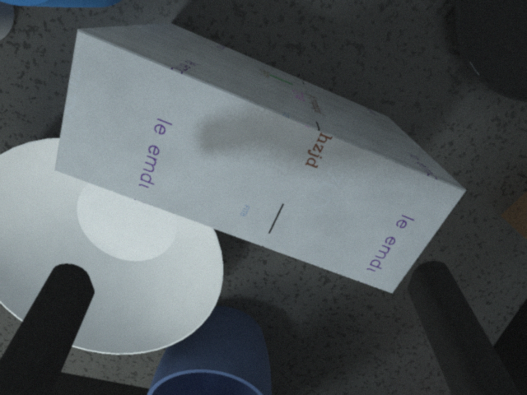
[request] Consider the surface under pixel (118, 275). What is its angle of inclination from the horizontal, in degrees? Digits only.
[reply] 45
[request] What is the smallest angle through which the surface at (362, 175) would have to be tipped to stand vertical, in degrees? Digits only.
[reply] 90
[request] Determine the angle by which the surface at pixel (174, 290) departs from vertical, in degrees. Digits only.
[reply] 41
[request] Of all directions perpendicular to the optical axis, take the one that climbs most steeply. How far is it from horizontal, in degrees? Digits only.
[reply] 26
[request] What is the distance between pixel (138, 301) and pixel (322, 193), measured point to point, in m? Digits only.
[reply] 0.300
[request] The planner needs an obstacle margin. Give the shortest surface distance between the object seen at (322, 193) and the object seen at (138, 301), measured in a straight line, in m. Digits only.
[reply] 0.012
